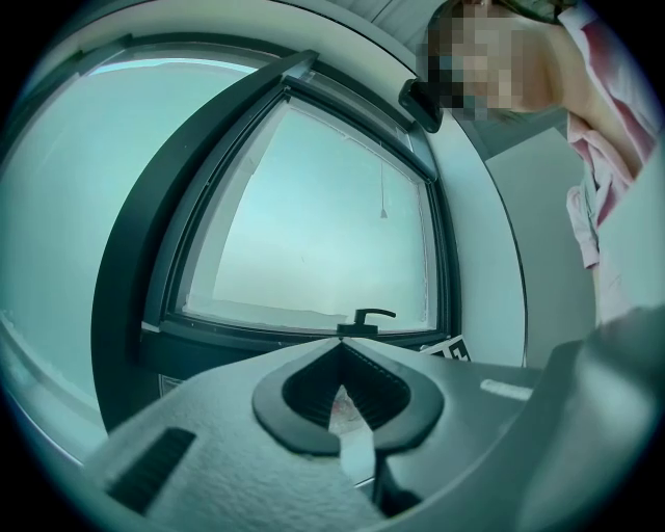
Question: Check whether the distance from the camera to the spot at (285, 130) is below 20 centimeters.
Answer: no

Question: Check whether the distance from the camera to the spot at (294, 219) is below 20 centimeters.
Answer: no

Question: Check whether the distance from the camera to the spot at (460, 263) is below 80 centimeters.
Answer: yes

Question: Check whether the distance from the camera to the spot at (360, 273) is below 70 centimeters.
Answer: yes

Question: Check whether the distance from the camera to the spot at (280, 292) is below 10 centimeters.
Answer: no

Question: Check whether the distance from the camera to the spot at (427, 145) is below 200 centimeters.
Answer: yes

